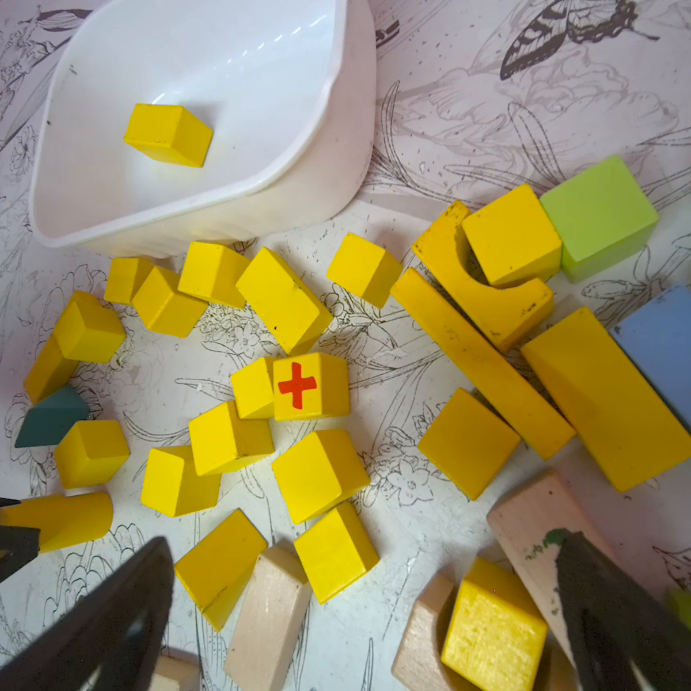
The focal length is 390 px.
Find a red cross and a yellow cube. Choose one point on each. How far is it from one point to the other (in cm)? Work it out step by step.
Red cross: at (298, 384), depth ≈ 19.1 cm
Yellow cube: at (167, 133), depth ≈ 27.0 cm
Offset across the image ≈ 18.5 cm
Depth offset = 27.0 - 19.1 = 7.9 cm
Total distance = √(offset across the image² + depth offset²) = √(18.5² + 7.9²) = 20.1 cm
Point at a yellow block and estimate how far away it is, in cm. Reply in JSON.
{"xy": [632, 433], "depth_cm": 14.2}
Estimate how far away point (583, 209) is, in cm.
14.8
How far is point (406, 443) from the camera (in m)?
0.193
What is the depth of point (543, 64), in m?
0.195
